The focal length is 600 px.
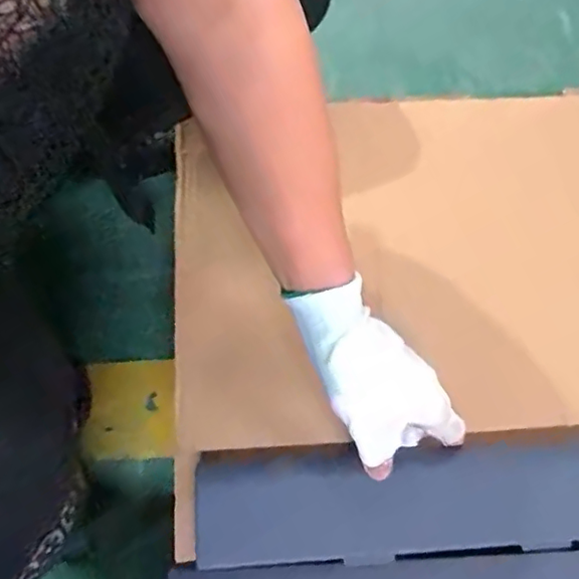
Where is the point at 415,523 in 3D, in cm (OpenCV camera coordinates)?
(9.0, 16.8, 41.8)

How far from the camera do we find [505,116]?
0.605 m

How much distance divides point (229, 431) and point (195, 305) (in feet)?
0.358

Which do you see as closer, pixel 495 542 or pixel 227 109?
pixel 227 109

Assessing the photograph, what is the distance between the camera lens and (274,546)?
0.400m

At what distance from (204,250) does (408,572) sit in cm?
30.0

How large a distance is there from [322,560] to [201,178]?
13.36 inches

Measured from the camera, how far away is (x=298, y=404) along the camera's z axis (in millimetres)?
459

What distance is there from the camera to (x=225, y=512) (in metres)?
0.411

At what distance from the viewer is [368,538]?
0.411 meters

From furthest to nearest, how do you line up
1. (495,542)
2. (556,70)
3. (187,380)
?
(556,70) > (187,380) > (495,542)

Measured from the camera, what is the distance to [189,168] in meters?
0.558

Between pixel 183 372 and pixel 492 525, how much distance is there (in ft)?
0.842

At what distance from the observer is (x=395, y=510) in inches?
16.69

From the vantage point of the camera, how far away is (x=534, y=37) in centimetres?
81.2

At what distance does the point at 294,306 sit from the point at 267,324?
109 millimetres

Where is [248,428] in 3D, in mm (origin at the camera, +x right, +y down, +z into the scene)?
(-31, 107, 454)

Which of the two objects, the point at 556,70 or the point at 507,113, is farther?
the point at 556,70

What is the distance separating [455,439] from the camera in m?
0.423

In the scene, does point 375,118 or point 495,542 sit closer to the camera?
point 495,542

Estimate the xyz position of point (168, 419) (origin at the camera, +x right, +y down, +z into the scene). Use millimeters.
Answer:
(-118, 128, 579)

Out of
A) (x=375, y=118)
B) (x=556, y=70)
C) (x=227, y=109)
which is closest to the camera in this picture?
(x=227, y=109)

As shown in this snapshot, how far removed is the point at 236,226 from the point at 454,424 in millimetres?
243
